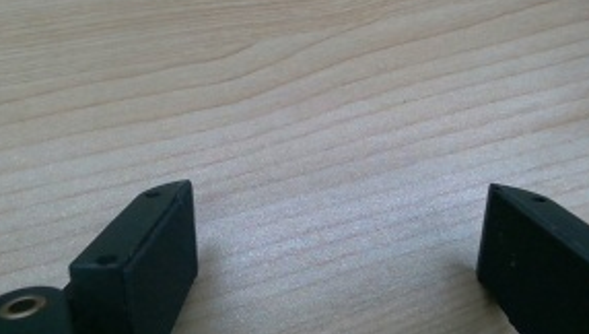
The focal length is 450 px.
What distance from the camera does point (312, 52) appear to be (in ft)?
0.469

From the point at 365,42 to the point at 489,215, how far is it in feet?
0.254

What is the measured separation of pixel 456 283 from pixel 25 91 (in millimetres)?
131

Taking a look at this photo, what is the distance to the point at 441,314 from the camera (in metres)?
0.101

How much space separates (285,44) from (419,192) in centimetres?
6.4

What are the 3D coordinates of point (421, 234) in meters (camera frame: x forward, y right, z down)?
(0.112, 0.032, 0.017)

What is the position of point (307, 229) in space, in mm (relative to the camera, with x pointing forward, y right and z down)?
(112, 3, 16)

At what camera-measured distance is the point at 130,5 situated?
0.500 ft

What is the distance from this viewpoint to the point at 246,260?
0.107m

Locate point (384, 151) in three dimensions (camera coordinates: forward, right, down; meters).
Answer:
(0.124, 0.025, -0.004)

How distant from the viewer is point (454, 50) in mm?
144

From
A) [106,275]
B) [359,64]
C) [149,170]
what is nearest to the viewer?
[106,275]

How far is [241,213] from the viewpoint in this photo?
0.114 m

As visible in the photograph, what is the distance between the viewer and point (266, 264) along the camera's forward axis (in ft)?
0.350

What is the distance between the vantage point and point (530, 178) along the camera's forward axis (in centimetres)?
12.1

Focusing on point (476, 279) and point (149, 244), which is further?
point (476, 279)

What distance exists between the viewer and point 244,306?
102 mm

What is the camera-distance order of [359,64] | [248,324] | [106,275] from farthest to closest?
[359,64]
[248,324]
[106,275]

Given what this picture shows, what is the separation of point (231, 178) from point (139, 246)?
0.178 feet

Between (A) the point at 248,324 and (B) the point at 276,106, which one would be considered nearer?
(A) the point at 248,324

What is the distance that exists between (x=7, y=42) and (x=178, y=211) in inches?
4.15

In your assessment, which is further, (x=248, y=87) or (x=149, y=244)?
(x=248, y=87)

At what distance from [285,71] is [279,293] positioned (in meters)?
0.069
